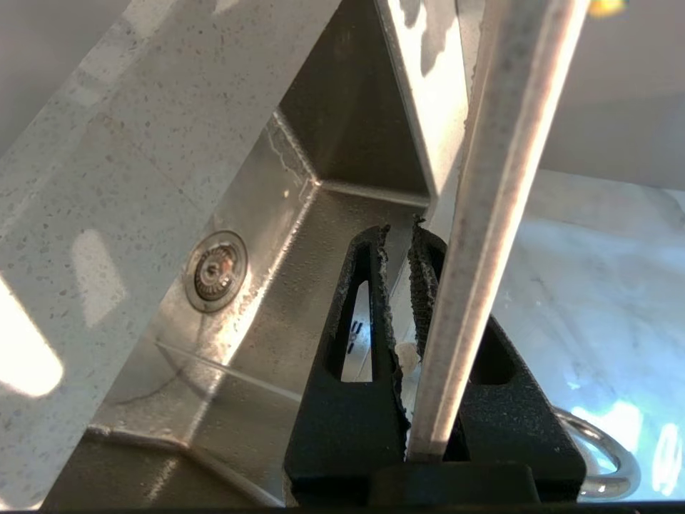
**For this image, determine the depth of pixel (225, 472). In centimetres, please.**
Maybe 62.7 cm.

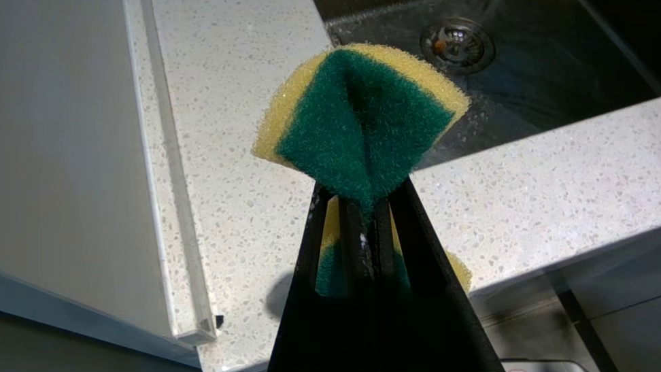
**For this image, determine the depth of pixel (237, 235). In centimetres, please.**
Maybe 32.7 cm.

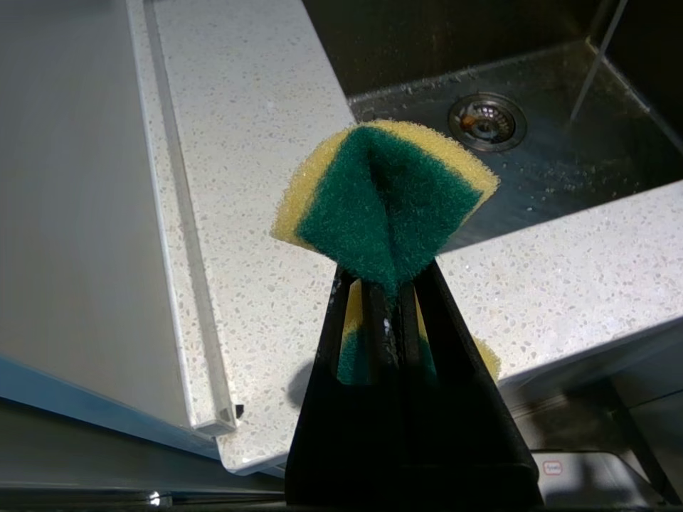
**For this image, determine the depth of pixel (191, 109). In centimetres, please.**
Maybe 43.0 cm.

